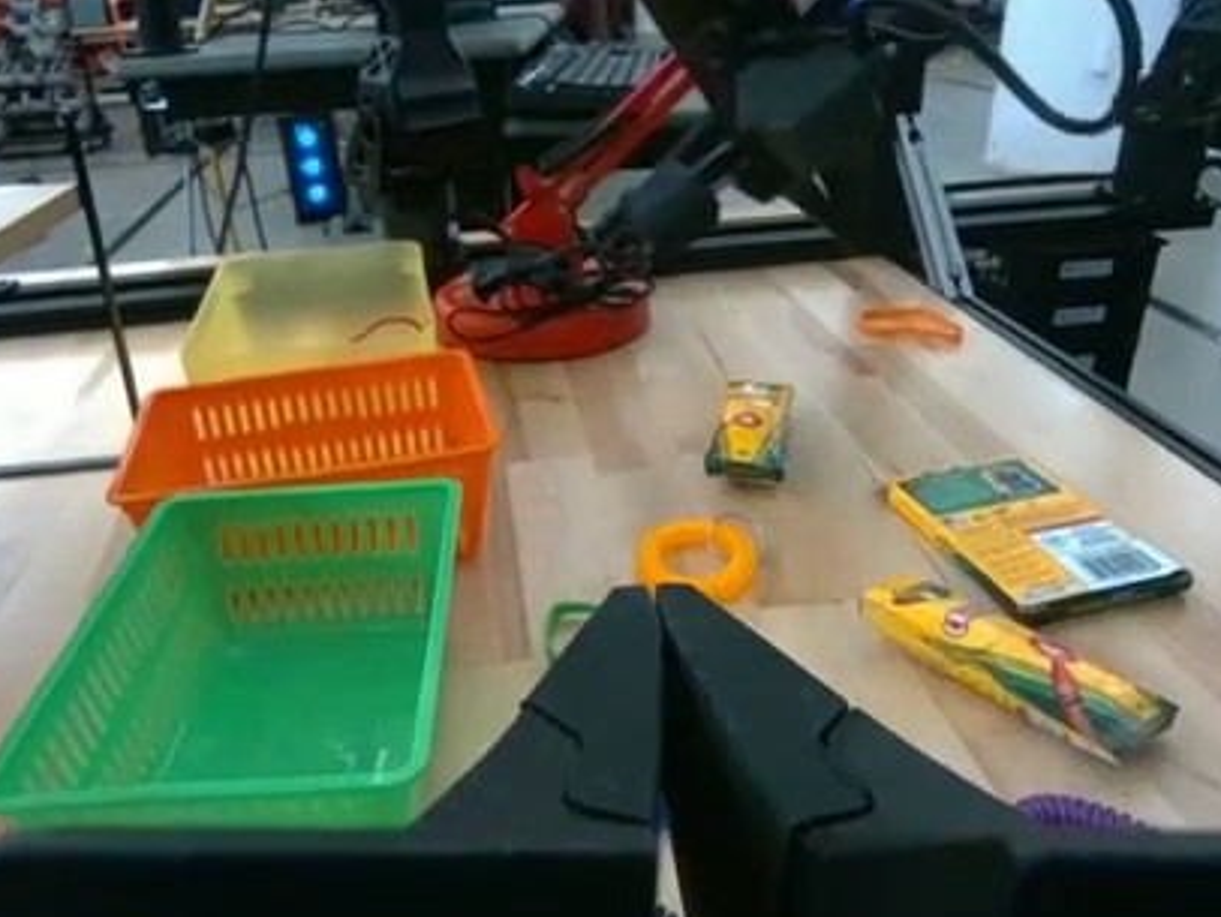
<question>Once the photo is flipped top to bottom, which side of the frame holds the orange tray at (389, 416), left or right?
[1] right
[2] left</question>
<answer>2</answer>
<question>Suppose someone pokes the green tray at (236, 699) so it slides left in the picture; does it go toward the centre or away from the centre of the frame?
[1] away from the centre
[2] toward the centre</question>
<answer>1</answer>
